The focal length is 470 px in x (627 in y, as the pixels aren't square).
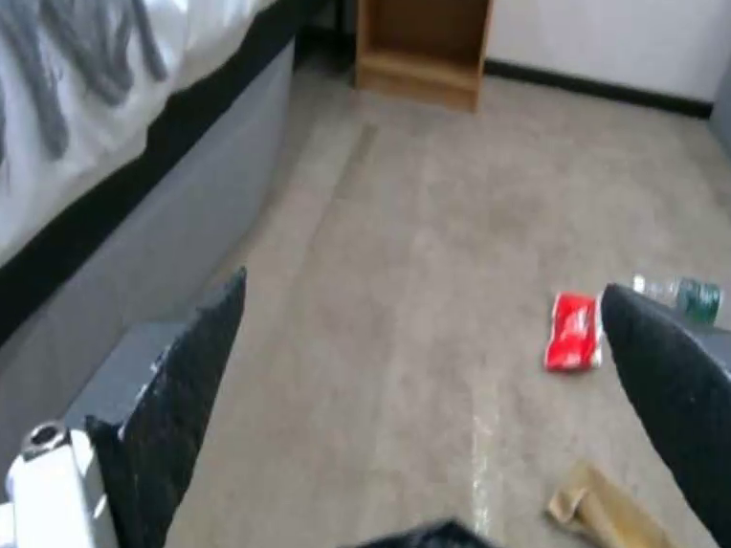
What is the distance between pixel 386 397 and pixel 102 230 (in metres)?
0.406

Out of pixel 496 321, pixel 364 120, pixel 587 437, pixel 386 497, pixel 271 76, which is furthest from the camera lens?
pixel 364 120

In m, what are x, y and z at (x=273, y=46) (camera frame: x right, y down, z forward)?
(-0.199, -0.371, 1.034)

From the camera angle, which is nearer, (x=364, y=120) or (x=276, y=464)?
(x=276, y=464)

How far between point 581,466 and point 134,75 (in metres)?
0.615

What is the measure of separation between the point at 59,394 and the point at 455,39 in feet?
4.621

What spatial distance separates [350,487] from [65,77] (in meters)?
0.445

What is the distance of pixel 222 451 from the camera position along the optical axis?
2.027ft

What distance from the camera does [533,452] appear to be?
65.1 centimetres

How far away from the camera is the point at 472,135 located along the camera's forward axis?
134.9 centimetres

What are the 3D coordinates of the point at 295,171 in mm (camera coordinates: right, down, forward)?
(-164, -182, 1121)

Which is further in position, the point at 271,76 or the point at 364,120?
the point at 364,120

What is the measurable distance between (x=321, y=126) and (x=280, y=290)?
56.3 cm

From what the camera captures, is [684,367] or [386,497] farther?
[386,497]

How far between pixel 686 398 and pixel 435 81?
1.443 metres

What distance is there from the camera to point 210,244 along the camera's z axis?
2.631 ft

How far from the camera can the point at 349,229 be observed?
0.983m

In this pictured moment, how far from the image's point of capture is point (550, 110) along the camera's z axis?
1.527m

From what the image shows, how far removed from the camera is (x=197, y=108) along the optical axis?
28.68 inches

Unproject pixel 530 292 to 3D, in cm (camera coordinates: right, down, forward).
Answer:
(32.2, 2.6, 89.4)

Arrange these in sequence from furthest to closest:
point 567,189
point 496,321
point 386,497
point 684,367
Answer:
point 567,189, point 496,321, point 386,497, point 684,367

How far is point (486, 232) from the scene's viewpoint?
1.020 meters

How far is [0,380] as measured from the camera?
461mm
